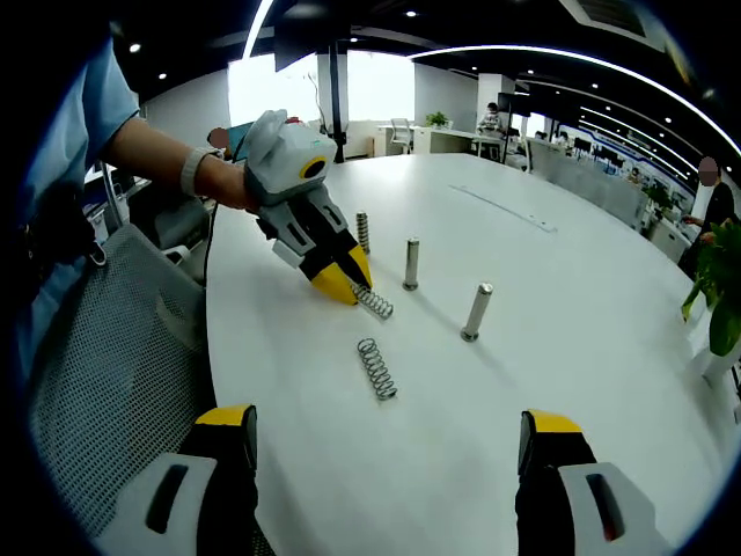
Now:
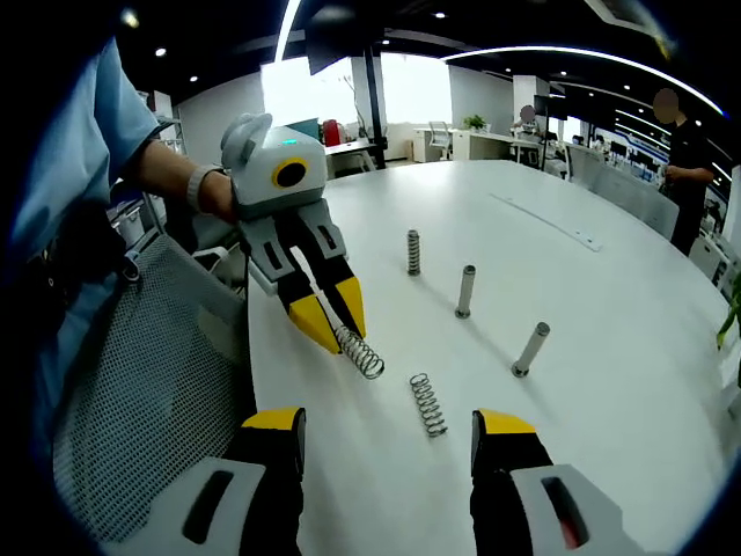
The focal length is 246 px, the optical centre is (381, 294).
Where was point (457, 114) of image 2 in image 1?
[420, 111]
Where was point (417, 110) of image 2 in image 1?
[379, 107]
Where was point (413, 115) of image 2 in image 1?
[375, 112]
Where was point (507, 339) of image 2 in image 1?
[455, 308]
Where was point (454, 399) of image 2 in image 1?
[404, 364]
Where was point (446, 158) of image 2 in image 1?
[406, 153]
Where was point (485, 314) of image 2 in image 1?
[433, 286]
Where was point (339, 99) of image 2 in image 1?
[302, 96]
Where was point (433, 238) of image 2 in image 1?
[384, 221]
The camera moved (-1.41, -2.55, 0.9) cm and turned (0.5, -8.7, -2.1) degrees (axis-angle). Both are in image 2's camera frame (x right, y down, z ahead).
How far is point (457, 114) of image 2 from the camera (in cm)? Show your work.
In image 1: (420, 111)
Lens distortion: too large to triangulate
Depth by eye ≈ 354.8 cm
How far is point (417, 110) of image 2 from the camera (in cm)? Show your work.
In image 1: (379, 107)
Lens distortion: too large to triangulate
Depth by eye ≈ 346.7 cm
